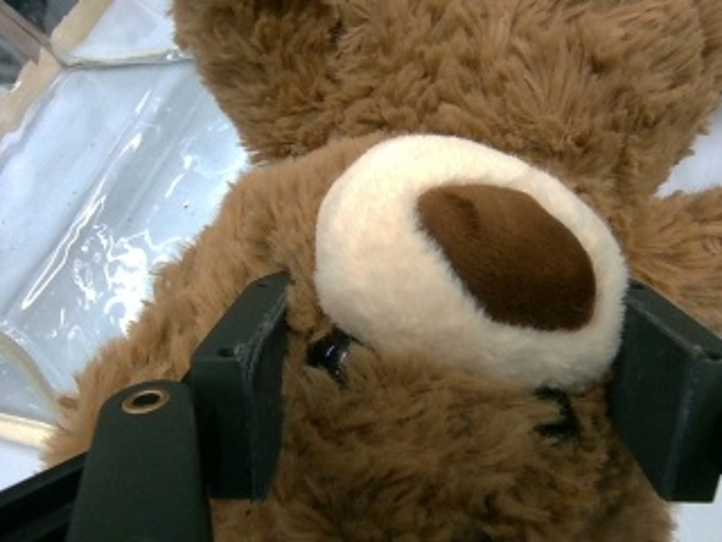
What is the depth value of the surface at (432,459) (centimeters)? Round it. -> 8 centimeters.
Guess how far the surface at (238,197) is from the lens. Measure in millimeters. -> 107 millimeters.
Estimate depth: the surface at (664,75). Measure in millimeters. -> 133 millimeters.
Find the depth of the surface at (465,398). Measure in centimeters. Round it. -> 8 centimeters.
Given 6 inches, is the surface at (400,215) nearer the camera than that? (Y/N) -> Y.
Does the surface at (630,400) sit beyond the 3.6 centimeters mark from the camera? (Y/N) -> Y.
